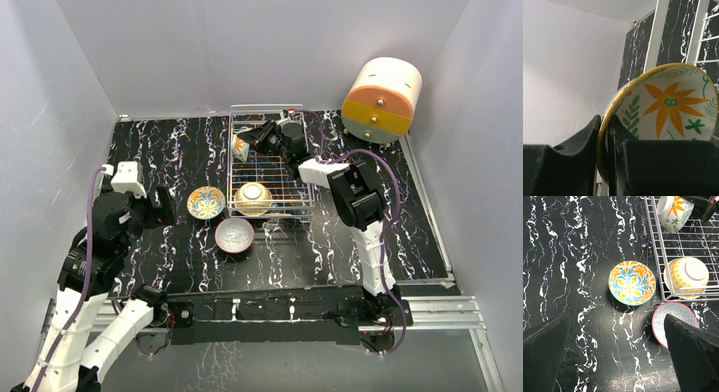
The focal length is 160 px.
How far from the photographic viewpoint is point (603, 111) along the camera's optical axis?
699 millimetres

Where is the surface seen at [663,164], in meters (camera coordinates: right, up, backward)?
(0.008, -0.013, -0.031)

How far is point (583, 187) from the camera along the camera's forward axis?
6.9cm

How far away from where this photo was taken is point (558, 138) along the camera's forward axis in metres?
0.670

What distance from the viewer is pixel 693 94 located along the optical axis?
17.8cm

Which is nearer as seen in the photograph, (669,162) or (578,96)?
(669,162)

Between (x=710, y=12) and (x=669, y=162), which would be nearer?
(x=669, y=162)

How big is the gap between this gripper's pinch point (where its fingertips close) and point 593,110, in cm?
54.9

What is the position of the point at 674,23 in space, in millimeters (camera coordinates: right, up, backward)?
(112, 156, -343)

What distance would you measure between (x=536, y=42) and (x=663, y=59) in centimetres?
47.2

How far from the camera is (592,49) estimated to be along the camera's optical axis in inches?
24.96

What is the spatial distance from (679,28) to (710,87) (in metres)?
0.199

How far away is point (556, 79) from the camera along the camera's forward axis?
0.619m

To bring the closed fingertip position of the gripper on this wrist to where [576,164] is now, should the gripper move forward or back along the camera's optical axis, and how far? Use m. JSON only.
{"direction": "back", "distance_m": 0.100}

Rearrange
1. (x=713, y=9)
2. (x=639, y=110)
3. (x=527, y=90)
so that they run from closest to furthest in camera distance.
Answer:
(x=639, y=110), (x=713, y=9), (x=527, y=90)

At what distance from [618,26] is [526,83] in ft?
1.377

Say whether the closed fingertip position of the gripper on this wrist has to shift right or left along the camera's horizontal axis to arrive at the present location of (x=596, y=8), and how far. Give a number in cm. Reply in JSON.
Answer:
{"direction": "left", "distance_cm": 7.3}

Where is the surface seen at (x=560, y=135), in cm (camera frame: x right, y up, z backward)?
(-26.0, -15.9, -66.9)

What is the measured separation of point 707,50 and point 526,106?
62.7cm

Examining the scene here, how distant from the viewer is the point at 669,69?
154 mm

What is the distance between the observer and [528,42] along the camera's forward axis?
56.7 cm

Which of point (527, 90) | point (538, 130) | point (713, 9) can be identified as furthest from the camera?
point (538, 130)

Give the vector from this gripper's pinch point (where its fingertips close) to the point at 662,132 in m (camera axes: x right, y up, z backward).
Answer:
(0.062, -0.021, -0.038)

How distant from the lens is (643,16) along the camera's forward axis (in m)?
0.506

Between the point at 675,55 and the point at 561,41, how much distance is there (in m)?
0.451

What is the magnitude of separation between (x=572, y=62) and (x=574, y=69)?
0.027 metres

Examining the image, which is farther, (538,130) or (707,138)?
(538,130)
